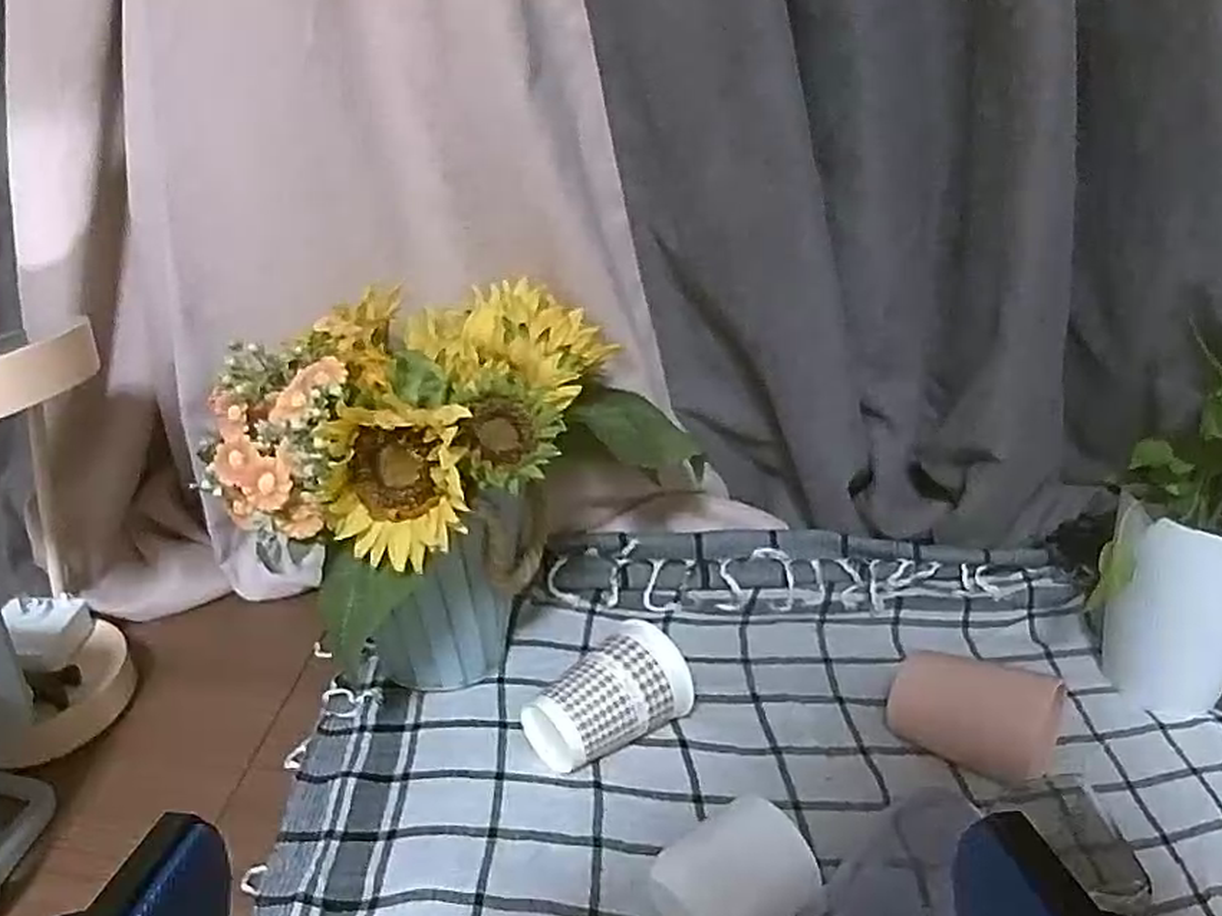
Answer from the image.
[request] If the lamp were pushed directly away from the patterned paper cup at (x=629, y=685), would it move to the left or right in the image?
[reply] left
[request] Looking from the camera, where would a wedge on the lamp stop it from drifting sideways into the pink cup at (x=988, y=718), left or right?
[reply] right
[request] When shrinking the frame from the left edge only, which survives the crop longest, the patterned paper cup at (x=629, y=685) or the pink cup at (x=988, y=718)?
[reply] the pink cup
